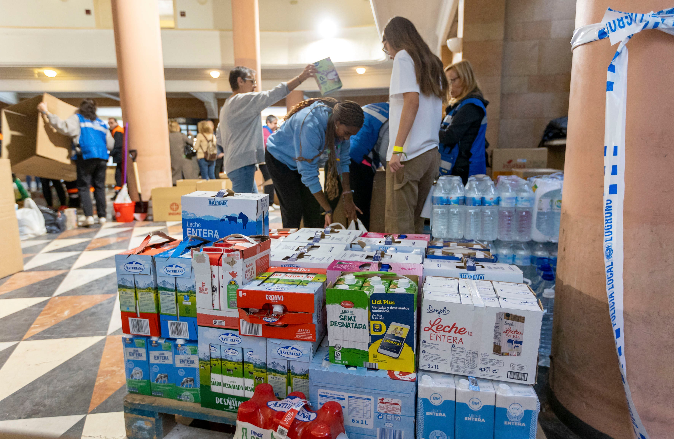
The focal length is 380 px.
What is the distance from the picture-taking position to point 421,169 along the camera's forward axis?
7.27 feet

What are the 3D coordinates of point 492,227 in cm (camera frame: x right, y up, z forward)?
(98, -5, 241)

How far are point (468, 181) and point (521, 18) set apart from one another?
10.7ft

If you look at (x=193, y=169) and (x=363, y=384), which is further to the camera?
(x=193, y=169)

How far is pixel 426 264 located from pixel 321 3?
1036cm

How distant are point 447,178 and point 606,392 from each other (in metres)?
1.59

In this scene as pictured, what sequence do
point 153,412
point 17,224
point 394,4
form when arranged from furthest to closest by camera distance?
point 394,4 > point 17,224 > point 153,412

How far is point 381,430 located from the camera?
116cm

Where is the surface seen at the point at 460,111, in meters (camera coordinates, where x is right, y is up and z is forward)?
(0.88, 0.76, 2.72)

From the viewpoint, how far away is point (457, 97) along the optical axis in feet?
9.77

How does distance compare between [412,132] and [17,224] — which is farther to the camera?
[17,224]

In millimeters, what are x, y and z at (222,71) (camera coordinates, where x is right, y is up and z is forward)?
(-2888, 3749, 9703)

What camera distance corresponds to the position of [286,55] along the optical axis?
1002 centimetres

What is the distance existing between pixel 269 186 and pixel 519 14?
4.17m

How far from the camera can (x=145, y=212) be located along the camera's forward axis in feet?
19.6

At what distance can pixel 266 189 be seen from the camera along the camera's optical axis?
6.30 meters

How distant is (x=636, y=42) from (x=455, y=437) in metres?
1.30

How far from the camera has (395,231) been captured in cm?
222

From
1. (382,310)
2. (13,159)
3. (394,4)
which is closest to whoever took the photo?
(382,310)

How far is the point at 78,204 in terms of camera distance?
20.7 ft

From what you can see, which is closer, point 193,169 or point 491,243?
point 491,243

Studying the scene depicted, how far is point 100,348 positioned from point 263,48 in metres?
9.44

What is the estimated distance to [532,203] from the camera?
2.35 meters
